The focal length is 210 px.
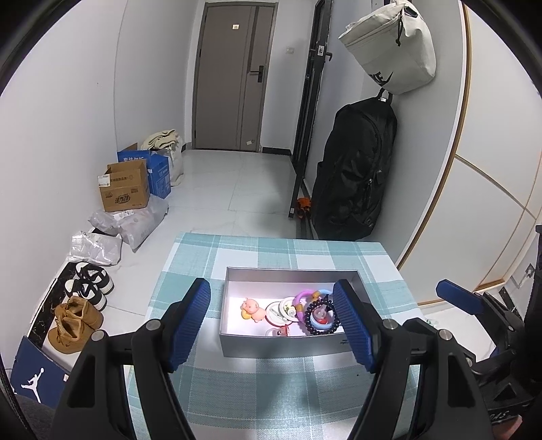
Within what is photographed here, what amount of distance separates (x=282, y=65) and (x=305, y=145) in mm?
1625

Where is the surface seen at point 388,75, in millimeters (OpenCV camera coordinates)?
(276, -365, 328)

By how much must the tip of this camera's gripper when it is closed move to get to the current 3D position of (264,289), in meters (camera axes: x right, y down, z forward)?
(-0.008, 0.045, 0.145)

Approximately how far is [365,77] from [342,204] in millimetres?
579

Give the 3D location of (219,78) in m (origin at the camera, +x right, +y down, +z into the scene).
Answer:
(-0.575, -1.719, 1.846)

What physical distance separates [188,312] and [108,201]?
1124mm

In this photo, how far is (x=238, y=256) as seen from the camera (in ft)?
1.176

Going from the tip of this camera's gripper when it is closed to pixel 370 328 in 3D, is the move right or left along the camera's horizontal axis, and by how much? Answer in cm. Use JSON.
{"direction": "right", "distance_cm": 4.0}

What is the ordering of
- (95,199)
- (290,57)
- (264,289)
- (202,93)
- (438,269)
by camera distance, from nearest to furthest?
(264,289)
(438,269)
(95,199)
(290,57)
(202,93)

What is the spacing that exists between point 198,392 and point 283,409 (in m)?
0.093

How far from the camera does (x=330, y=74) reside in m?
0.968

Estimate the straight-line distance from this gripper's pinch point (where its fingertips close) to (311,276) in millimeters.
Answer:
150

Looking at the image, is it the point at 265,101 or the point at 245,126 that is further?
the point at 245,126

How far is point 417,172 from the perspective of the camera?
0.397 m

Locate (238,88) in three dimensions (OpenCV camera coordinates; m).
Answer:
(-0.353, -1.607, 1.933)

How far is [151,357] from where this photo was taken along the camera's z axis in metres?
0.052

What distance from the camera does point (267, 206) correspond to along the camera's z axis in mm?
1363

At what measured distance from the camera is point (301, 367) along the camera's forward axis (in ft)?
0.685

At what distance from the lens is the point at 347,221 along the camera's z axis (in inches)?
22.01

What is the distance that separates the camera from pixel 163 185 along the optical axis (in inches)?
48.45

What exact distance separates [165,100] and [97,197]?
3.804ft

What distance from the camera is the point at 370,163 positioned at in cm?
44.7

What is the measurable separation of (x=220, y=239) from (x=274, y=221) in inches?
33.56

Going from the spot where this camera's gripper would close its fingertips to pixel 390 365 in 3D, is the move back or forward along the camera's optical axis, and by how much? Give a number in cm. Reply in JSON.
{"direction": "back", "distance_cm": 8.1}

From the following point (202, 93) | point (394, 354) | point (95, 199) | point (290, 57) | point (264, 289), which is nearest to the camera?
point (394, 354)

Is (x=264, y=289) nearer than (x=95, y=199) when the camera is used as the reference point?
Yes

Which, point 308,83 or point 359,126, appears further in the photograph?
point 308,83
